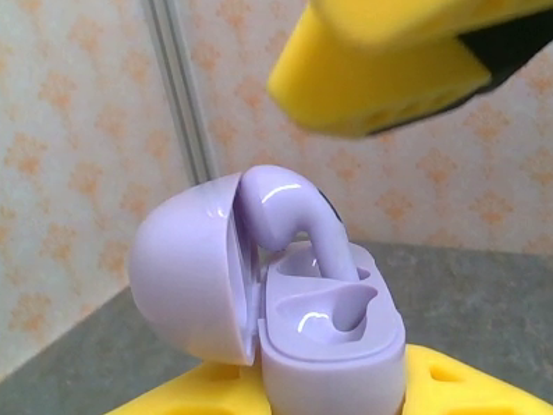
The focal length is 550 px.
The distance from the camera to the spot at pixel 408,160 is 30.2 inches.
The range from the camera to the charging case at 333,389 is 2.6 inches.
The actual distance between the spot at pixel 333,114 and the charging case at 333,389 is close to 2.9 inches.
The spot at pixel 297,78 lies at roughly 4.9 inches from the camera.
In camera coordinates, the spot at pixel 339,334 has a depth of 3.1 inches.
